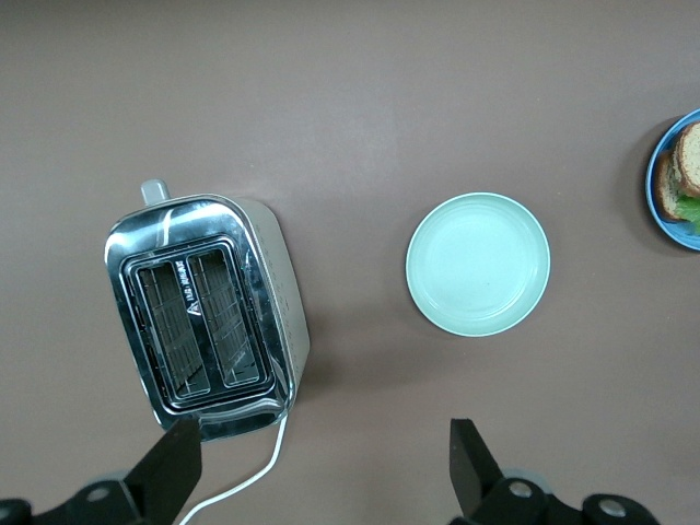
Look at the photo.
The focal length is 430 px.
wrist-cam gripper alignment to the toaster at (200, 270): 5.6 inches to the left, 1.4 inches up
fingertips to the toaster along approach axis: 10.3 inches
